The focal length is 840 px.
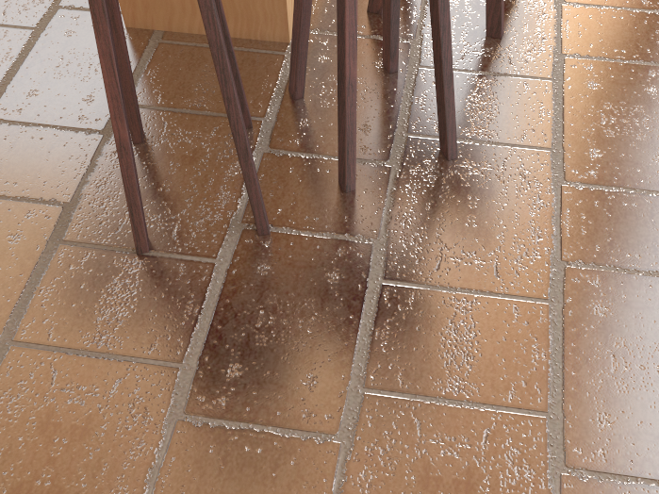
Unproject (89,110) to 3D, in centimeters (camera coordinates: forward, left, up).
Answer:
(245, 70, 40)

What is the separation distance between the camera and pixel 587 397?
5.98ft

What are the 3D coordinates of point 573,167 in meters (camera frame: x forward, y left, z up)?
(2.25, -0.67, 0.22)

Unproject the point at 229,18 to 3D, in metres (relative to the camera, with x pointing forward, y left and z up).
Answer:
(2.59, 0.31, 0.71)

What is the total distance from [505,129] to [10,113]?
4.67 ft

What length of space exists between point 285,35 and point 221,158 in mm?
531

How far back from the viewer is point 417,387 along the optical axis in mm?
1853

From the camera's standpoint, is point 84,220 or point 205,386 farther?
point 84,220

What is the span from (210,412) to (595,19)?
1.77 metres

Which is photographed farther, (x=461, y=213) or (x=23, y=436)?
(x=461, y=213)

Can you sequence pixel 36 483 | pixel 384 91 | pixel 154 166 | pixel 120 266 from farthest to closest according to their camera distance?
pixel 384 91 → pixel 154 166 → pixel 120 266 → pixel 36 483

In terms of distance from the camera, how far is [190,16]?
8.57ft

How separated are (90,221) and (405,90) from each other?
0.97 m

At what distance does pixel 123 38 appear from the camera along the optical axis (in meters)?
2.03

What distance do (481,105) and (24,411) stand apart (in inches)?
57.4

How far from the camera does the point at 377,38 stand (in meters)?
2.63

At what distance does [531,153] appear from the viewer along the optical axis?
229 centimetres

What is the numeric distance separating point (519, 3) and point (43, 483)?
2.02 metres

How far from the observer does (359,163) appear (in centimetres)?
229

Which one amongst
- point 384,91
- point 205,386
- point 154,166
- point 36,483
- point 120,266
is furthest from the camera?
point 384,91

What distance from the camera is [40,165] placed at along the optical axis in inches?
91.4

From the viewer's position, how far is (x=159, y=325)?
198cm

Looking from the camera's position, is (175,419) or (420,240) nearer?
(175,419)
